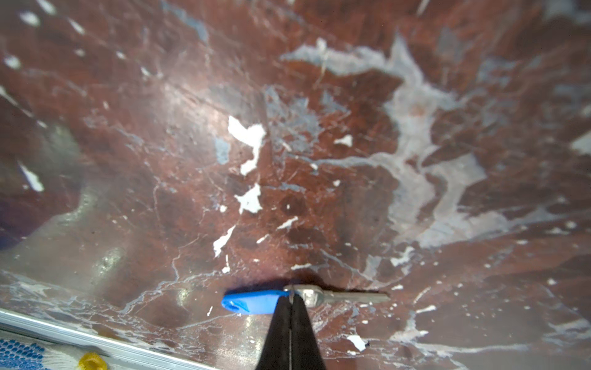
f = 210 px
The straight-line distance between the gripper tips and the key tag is 29 millimeters.
